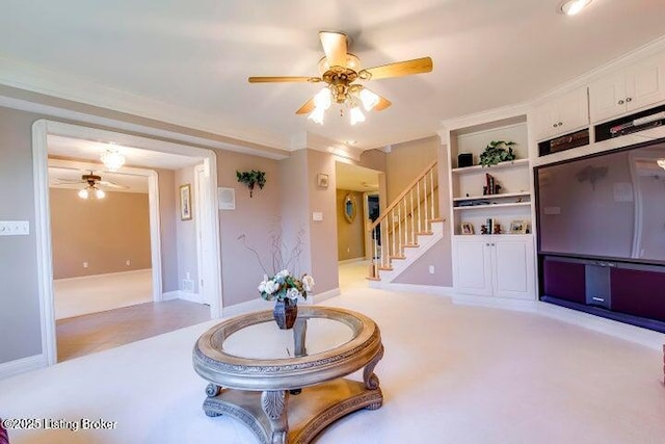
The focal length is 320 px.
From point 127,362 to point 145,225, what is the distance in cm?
715

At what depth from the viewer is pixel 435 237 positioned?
494 cm

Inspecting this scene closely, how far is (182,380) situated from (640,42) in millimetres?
4480

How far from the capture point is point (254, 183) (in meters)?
4.56

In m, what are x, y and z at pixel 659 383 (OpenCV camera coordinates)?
(2.18, 1.07, 2.11)

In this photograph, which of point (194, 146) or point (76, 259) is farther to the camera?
point (76, 259)

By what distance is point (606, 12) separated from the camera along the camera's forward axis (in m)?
2.15

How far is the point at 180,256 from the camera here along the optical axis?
5449 mm

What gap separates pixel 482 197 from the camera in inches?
168

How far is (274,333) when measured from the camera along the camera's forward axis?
6.99 ft

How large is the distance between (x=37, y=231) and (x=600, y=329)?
5.32 m

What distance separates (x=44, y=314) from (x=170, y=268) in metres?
2.63

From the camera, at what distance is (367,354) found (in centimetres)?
171

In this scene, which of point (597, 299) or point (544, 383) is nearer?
point (544, 383)

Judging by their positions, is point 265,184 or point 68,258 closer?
point 265,184

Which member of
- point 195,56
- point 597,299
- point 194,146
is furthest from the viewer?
point 194,146

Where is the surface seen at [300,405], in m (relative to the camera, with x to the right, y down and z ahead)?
(-0.19, 1.08, 1.88)

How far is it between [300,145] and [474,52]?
2683 millimetres

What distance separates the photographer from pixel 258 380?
1.46 metres

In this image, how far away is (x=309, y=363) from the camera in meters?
1.52

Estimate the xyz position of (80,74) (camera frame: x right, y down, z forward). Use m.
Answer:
(-2.14, -1.25, 2.69)

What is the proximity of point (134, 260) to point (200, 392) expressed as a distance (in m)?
7.88

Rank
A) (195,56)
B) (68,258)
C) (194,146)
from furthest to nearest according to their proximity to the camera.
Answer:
(68,258) > (194,146) > (195,56)
